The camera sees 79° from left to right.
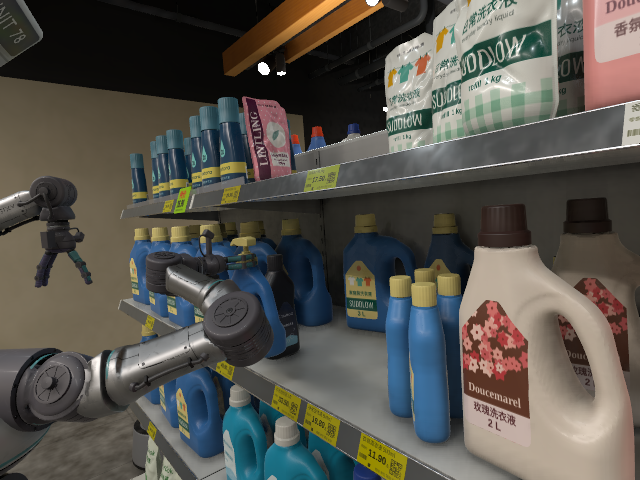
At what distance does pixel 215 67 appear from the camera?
11.782 ft

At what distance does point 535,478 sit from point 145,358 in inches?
20.11

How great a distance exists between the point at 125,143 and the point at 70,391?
3027mm

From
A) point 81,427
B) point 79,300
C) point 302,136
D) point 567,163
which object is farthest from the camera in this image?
point 302,136

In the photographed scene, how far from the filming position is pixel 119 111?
3.072 metres

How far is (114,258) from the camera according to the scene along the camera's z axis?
3.059m

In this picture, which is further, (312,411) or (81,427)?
(81,427)

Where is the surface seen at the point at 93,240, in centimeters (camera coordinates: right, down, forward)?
(-172.1, 0.4, 296.7)

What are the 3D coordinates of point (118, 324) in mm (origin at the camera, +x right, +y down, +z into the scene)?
(-1590, 667, 3081)

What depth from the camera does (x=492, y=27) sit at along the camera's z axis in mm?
475

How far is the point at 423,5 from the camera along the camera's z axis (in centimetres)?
308.0

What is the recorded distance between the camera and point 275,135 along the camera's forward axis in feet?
3.344

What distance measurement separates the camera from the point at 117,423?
273.6 centimetres

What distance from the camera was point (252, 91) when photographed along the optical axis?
12.580 feet

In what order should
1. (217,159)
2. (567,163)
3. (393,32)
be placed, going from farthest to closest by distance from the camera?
(393,32), (217,159), (567,163)

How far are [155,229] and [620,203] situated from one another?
4.751ft

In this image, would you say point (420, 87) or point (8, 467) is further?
point (420, 87)

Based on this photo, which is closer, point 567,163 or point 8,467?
point 8,467

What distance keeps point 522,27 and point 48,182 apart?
0.796 metres

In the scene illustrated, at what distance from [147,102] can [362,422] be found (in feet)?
10.784

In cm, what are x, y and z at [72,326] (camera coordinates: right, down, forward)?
(-182.9, 63.9, 288.6)

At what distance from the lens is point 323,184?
0.688m

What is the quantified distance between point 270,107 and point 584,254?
0.779 m
